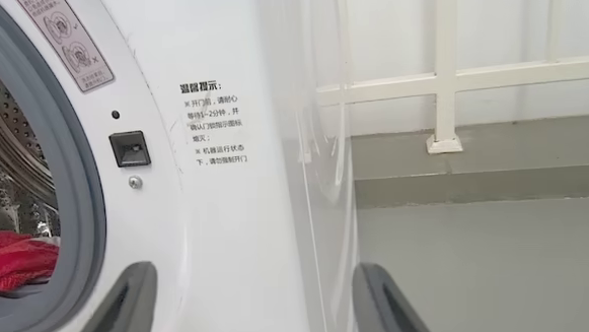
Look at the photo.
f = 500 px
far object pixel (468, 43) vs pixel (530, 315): pixel (468, 43)
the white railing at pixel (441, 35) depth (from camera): 1001 mm
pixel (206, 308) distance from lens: 306 mm
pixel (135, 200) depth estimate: 300 mm
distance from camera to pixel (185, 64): 240 mm
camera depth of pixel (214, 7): 228 mm
